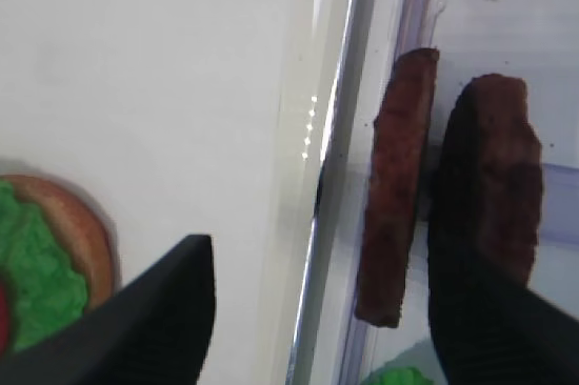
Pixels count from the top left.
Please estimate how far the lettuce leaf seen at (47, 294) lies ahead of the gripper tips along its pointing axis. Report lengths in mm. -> About 82 mm.
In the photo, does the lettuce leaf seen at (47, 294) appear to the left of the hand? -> Yes.
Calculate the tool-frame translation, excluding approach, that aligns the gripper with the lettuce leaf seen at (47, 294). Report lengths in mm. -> Left 117 mm, then down 66 mm.
